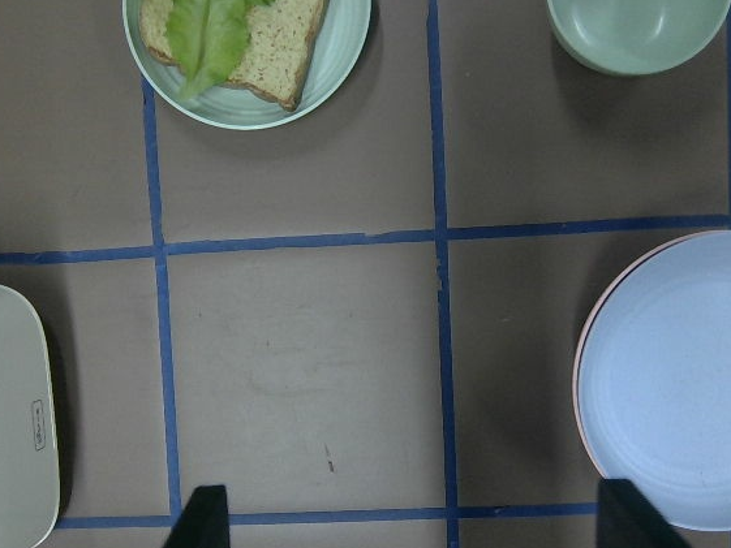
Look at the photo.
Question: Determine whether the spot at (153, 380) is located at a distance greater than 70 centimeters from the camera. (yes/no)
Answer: no

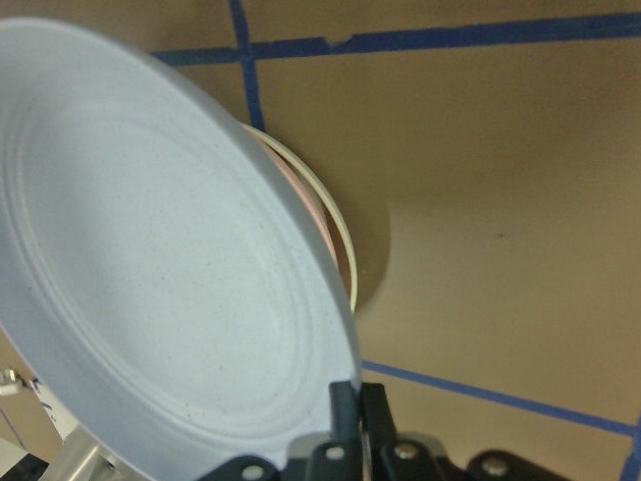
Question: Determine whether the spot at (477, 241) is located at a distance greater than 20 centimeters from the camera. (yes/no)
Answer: yes

